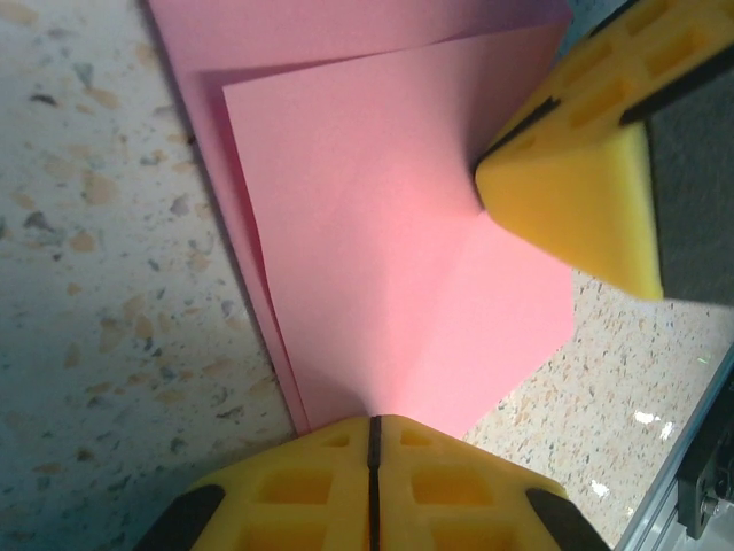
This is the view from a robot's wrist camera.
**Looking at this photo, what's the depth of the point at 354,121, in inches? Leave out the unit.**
3.0

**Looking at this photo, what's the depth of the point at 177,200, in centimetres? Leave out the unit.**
6.2

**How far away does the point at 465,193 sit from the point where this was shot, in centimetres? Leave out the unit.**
9.8

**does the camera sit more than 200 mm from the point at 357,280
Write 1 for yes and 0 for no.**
0

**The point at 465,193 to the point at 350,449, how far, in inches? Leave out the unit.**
2.3

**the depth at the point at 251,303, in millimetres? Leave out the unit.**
72

